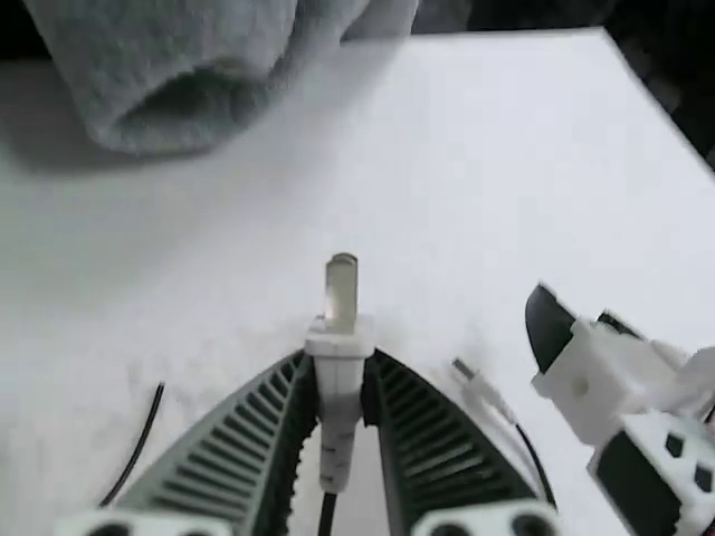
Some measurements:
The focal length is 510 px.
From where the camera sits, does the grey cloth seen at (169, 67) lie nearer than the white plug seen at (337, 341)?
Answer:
Nope.
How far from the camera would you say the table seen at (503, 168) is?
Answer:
About 42.6 cm.
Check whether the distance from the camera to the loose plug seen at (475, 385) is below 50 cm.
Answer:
Yep.
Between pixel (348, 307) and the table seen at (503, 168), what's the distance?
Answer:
About 34.0 cm.
